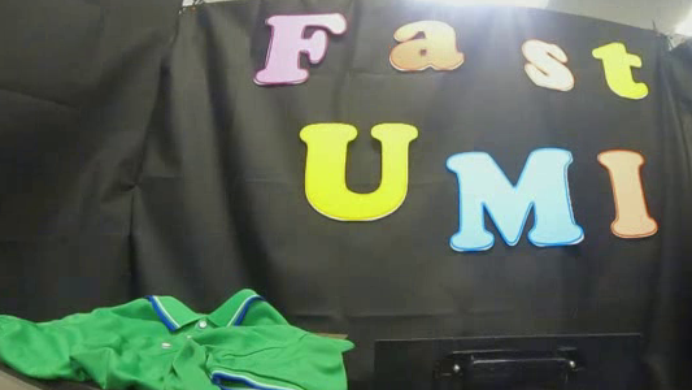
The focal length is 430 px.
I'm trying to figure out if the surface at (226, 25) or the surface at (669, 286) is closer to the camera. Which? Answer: surface at (669, 286)
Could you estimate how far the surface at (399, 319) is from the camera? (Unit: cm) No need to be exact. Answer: 102
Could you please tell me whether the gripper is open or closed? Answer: No gripper is clearly visible.
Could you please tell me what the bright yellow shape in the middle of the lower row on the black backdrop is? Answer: It is a cut-out of the letter U.
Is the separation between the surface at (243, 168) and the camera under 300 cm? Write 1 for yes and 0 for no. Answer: 1
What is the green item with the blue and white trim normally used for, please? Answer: Wearing as clothing.
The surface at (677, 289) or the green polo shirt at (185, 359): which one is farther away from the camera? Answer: surface at (677, 289)
